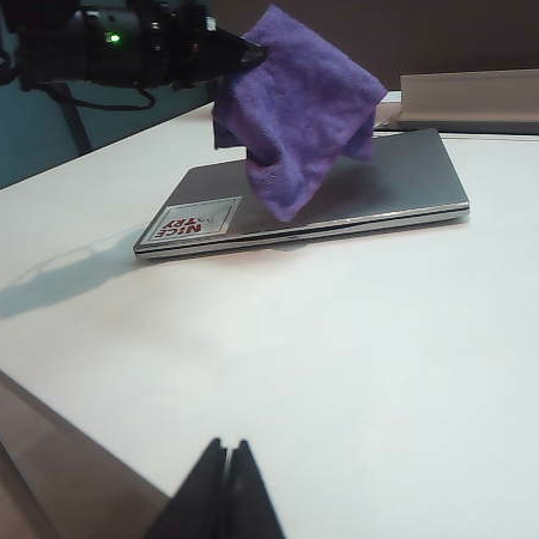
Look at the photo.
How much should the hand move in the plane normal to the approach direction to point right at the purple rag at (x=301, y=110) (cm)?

Go 1.7 centimetres right and 7.0 centimetres down.

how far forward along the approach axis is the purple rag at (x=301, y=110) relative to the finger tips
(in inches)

16.9 inches ahead.

